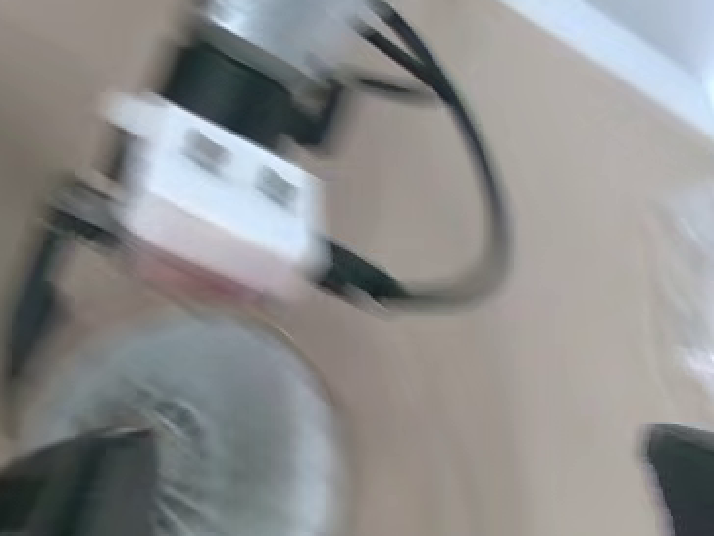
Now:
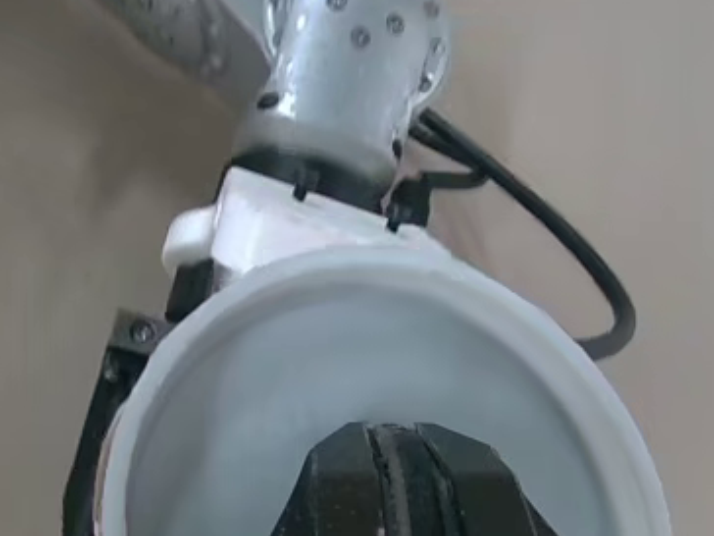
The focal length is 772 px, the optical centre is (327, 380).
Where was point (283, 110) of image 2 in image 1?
moved
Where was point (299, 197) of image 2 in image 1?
moved
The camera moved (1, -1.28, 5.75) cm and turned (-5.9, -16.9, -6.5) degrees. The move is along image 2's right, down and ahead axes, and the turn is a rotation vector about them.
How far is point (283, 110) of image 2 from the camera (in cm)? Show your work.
Same point in image 1: it moved, so can't triangulate
Depth by eye ≈ 19.6 cm
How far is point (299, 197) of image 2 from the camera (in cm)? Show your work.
Same point in image 1: it moved, so can't triangulate
Depth by eye ≈ 17.8 cm
